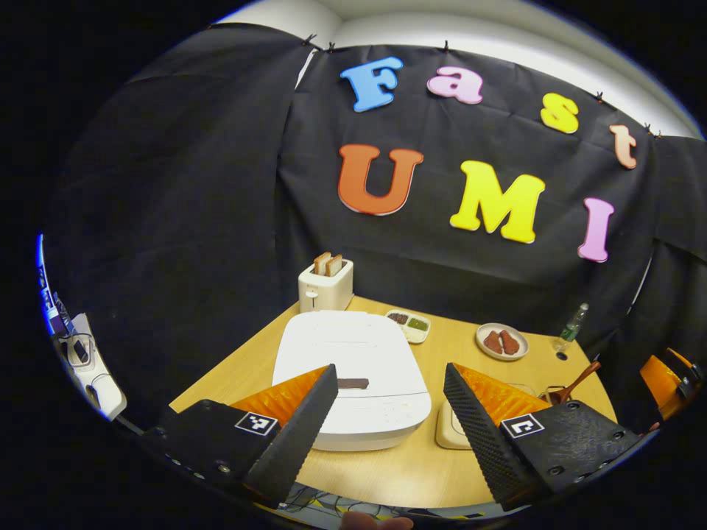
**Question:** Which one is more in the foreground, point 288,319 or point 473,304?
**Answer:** Point 288,319 is closer.

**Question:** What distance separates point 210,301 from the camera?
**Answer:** Roughly 0.771 metres.

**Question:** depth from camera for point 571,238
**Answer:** It's 0.586 metres away.

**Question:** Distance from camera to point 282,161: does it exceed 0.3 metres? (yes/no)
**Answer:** yes

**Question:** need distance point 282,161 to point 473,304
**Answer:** It comes to 1.016 metres.

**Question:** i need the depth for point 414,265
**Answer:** Roughly 0.851 metres.

